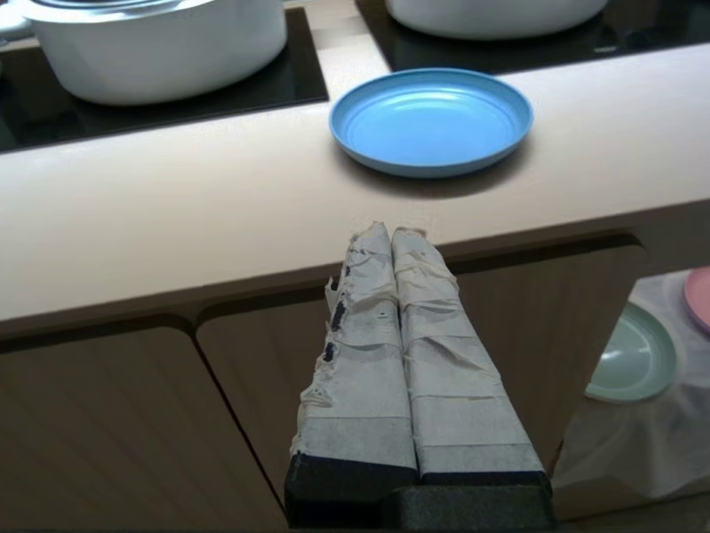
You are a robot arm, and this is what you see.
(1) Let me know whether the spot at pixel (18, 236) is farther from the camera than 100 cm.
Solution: no
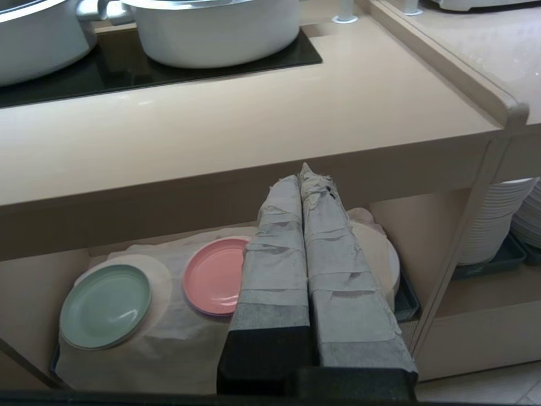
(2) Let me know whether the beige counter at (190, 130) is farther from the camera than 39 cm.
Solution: yes
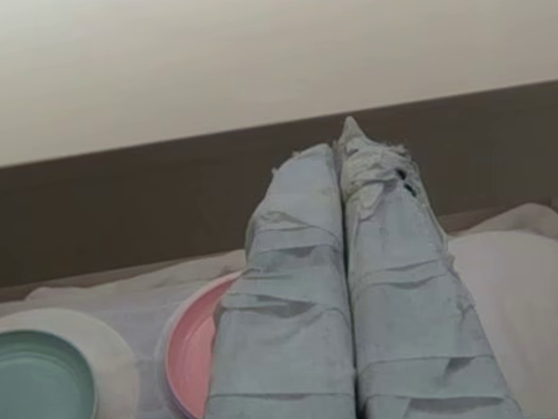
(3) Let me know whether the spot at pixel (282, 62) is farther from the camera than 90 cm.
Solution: no
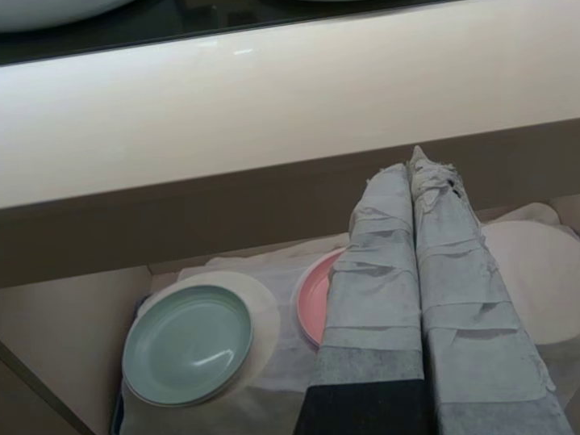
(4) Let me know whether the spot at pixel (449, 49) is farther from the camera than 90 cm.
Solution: no
